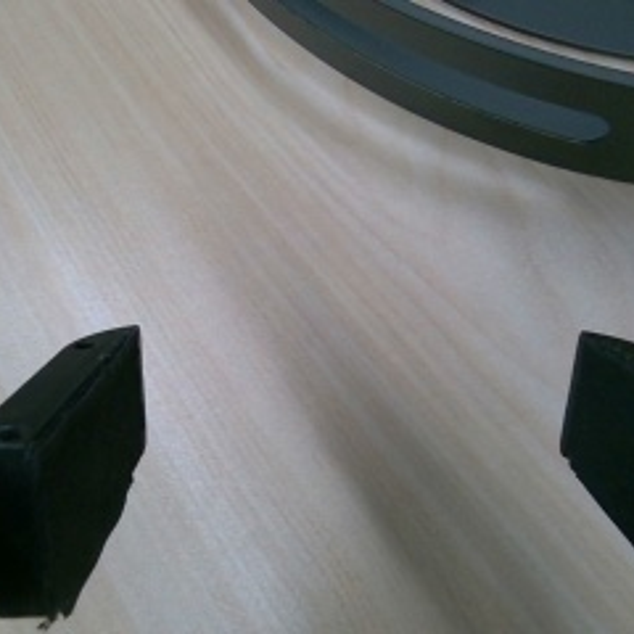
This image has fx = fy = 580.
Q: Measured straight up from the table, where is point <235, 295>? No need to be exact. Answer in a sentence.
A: Measured up from the table, point <235, 295> is at 0 mm.
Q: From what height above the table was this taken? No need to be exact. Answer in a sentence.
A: The lens's height over the table is 156 mm.
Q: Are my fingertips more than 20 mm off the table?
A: Yes.
